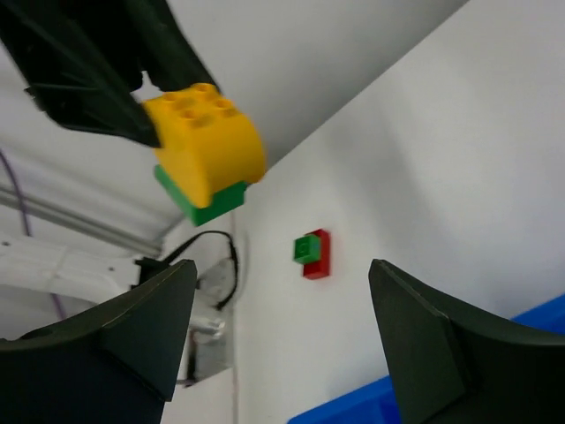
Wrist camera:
1. If a plate must go to the right of both the green lego at (306, 246) and the yellow lego at (210, 152) in the image, which one must it go beside, the yellow lego at (210, 152) or the green lego at (306, 246)?
The green lego
2. If the wrist rolled 180 degrees so the camera is upside down, would the yellow lego at (210, 152) show up to the left or right of the green lego at (306, 246)?
Right
3. If you read the image row by row starting at the bottom edge, which of the yellow lego at (210, 152) or the green lego at (306, 246) comes up first?
The green lego
